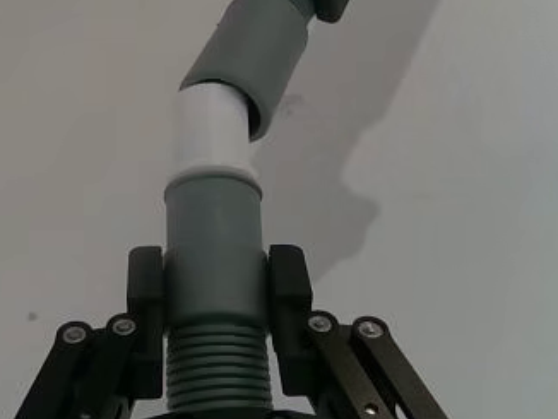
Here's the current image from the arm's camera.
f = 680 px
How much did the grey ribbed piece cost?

Can't tell from the photo

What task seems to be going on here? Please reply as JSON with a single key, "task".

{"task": "gripping a grey cylindrical part that has a white section and another grey part beyond it, possibly to join or separate them"}

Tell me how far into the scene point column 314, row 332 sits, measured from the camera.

Approximately 5.9 in

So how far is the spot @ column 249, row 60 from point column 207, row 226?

Approximately 2.2 in

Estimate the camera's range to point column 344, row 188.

Approximately 13.6 in

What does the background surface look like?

A plain, pale grey surface with shadows

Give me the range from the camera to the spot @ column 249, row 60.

Approximately 7.6 in

